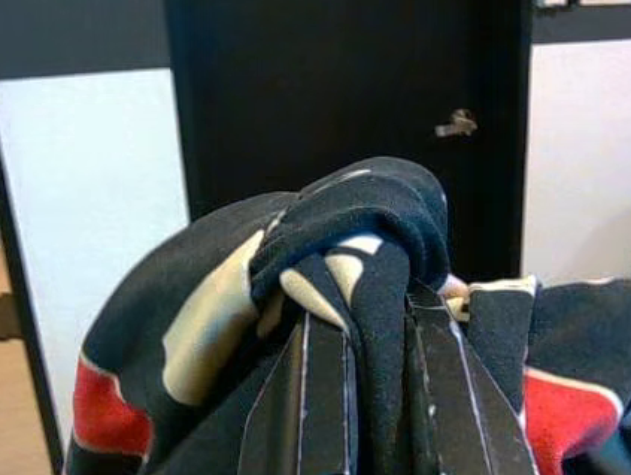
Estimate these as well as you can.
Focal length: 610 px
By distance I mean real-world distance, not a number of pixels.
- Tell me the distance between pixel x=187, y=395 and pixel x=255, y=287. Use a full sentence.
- Taking depth into account, pixel x=187, y=395 and pixel x=255, y=287 are 2.3 cm apart.
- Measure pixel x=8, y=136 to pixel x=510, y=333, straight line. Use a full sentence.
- Going straight from pixel x=8, y=136 to pixel x=510, y=333 covers 108.1 cm.
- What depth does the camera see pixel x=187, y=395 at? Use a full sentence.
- Measured from the camera, pixel x=187, y=395 is 10.4 cm away.
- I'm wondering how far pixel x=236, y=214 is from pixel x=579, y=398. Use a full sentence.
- The real-world distance between pixel x=579, y=398 and pixel x=236, y=214 is approximately 7.2 cm.
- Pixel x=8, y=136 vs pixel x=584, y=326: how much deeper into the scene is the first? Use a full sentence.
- Seen from the camera, pixel x=8, y=136 lies further off than pixel x=584, y=326 by about 90.3 cm.
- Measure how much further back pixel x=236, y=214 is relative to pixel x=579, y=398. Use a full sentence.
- Behind pixel x=579, y=398, at a greater camera distance, sits pixel x=236, y=214, by 2.2 cm.
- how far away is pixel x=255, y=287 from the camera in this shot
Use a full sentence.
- The scene depth at pixel x=255, y=287 is 10.0 cm.
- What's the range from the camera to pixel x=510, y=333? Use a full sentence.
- The camera sees pixel x=510, y=333 at a depth of 10.8 cm.
